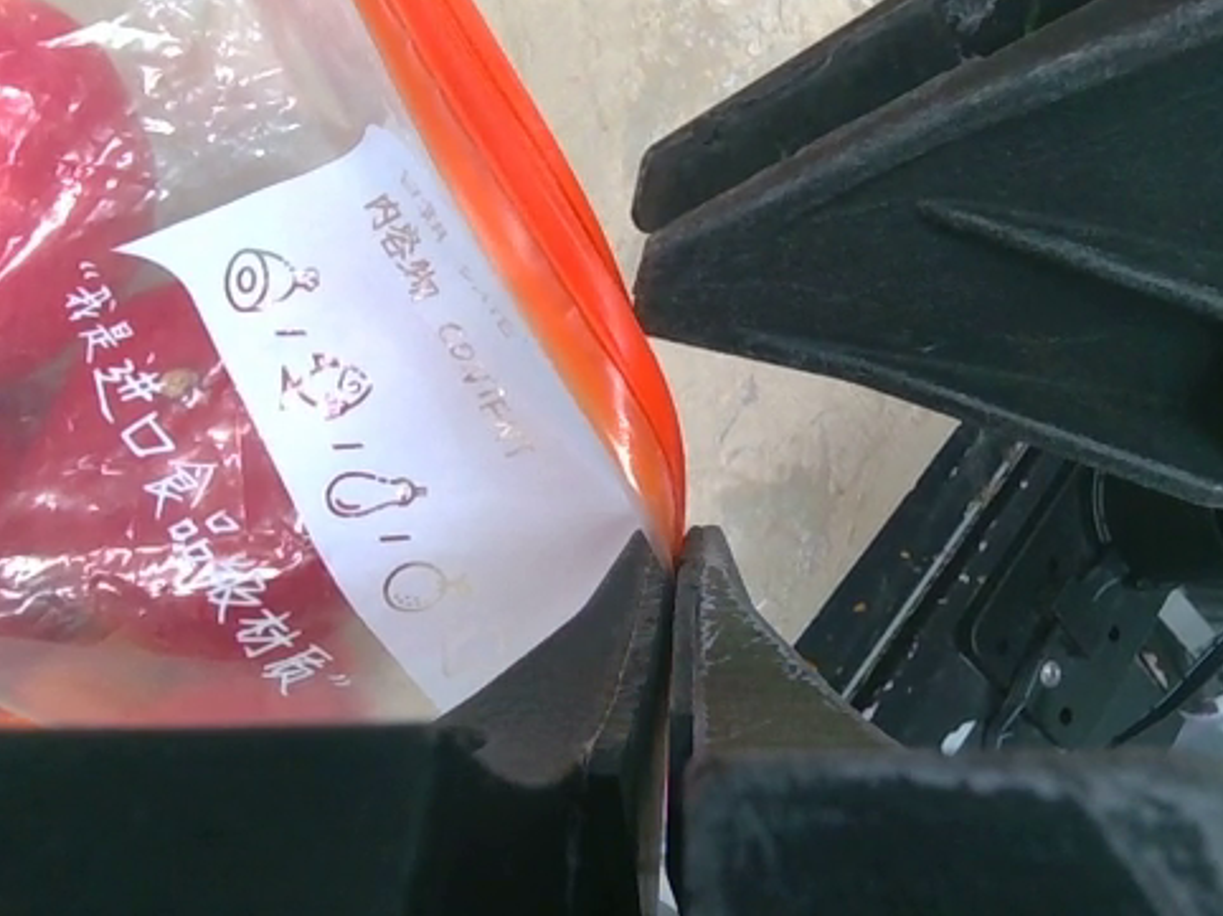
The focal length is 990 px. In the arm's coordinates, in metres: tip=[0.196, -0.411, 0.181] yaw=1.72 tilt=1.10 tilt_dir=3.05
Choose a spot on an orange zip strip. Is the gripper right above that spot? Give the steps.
Orange zip strip: at (503, 168)
Spot straight below the gripper: (459, 571)
Offset right in the image ≈ -0.033 m, after correcting for the viewing angle (in raw pixels, the point is right of the landing spot)
Offset up in the image ≈ 0.048 m
Image right, in the arm's axes = (cos(yaw), sin(yaw)) = (cos(1.72), sin(1.72)) = (-0.149, 0.989)
Image up, in the arm's axes = (-sin(yaw), cos(yaw)) = (-0.989, -0.149)
Move = offset right × image right + offset up × image up = -0.033 × (-0.149, 0.989) + 0.048 × (-0.989, -0.149) = (-0.043, -0.040) m
New position = tip + move = (0.196, -0.411) + (-0.043, -0.040) = (0.153, -0.451) m
Length of the move = √((-0.043)² + (-0.040)²) = 0.059 m
Lined up (within 0.02 m)? 0.059 ≥ 0.02, so no
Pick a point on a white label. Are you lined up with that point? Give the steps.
White label: at (463, 501)
Spot straight below the gripper: (459, 571)
Offset right in the image ≈ -0.030 m
Offset up in the image ≈ 0.007 m
Image right, in the arm's axes = (cos(yaw), sin(yaw)) = (cos(1.72), sin(1.72)) = (-0.149, 0.989)
Image up, in the arm's axes = (-sin(yaw), cos(yaw)) = (-0.989, -0.149)
Move = offset right × image right + offset up × image up = -0.030 × (-0.149, 0.989) + 0.007 × (-0.989, -0.149) = (-0.002, -0.031) m
New position = tip + move = (0.196, -0.411) + (-0.002, -0.031) = (0.194, -0.442) m
Length of the move = √((-0.002)² + (-0.031)²) = 0.031 m
Lined up (within 0.02 m)? 0.031 ≥ 0.02, so no
